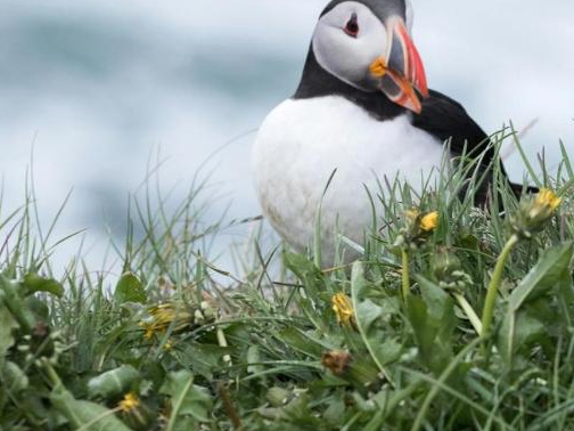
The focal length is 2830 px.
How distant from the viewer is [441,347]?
711cm

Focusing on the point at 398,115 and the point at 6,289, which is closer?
the point at 6,289

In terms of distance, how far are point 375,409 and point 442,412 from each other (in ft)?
0.66

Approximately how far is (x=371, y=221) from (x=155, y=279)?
89cm

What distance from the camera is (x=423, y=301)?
7121 millimetres

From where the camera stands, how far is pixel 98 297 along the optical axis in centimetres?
863

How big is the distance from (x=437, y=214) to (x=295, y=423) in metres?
1.30

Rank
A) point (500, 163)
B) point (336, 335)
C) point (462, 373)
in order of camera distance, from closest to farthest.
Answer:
point (462, 373) → point (336, 335) → point (500, 163)

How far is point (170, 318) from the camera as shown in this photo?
8.60 meters

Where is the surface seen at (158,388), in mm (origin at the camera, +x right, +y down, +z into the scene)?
(-368, 496, 8162)

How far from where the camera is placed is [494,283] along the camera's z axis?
7097 millimetres

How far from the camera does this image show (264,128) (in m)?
11.3

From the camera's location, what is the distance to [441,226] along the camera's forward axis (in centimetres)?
857

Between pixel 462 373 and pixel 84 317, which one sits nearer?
pixel 462 373

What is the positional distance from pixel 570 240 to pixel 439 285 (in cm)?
69

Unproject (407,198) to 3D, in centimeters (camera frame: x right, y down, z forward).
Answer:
(40, -5, 939)

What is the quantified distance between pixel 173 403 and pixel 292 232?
3597 millimetres

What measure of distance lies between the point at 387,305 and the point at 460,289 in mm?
206

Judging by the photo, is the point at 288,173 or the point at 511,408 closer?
the point at 511,408

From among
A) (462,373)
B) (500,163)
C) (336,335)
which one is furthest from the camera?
(500,163)

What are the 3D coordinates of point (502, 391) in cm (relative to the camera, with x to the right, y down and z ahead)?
(53, 43, 694)

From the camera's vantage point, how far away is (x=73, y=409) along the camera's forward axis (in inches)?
281

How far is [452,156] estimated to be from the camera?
33.9ft
